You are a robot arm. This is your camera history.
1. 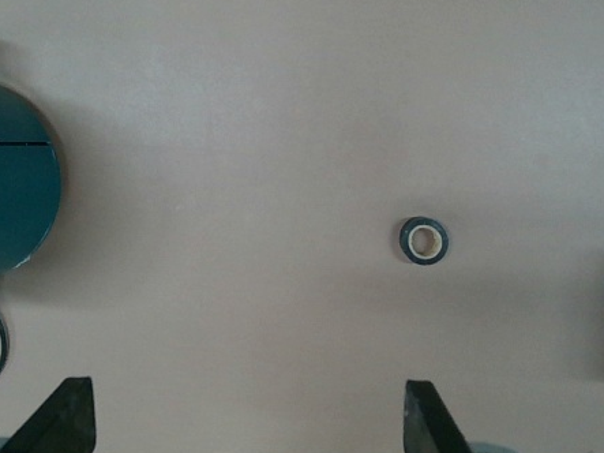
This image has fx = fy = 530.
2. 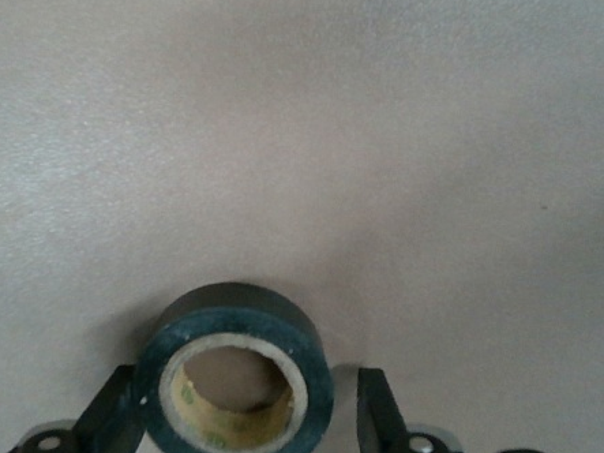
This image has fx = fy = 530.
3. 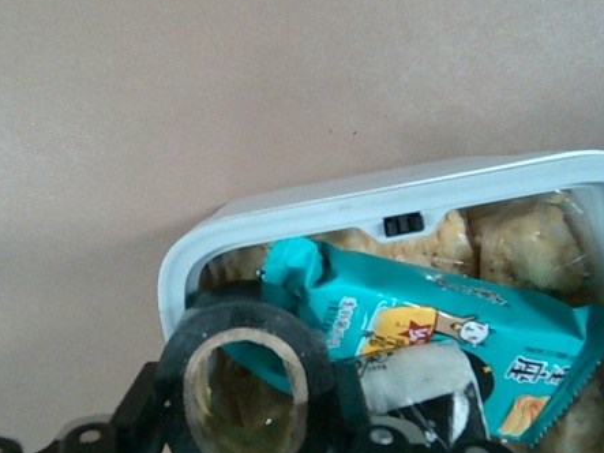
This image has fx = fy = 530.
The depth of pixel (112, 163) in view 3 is 261 millimeters.
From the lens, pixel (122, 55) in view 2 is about 134 millimeters away.
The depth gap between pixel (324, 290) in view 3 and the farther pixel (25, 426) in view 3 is 122 millimeters.
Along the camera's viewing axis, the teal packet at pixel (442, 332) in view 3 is 165 millimeters out.
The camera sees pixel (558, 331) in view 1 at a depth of 627 millimeters.
